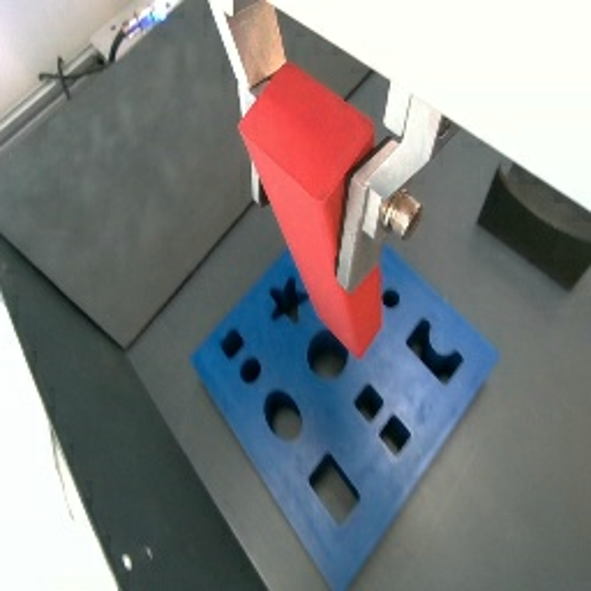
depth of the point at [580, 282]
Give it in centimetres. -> 41.7 cm
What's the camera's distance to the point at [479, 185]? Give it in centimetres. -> 48.7 cm
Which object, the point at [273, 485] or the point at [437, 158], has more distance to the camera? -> The point at [437, 158]
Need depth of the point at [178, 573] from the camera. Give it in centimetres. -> 28.4 cm
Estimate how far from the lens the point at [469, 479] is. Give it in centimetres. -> 36.1 cm
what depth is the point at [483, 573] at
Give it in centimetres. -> 33.1 cm
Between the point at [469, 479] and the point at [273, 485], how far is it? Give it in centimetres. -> 19.8 cm
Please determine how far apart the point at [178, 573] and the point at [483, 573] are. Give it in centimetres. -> 27.3 cm
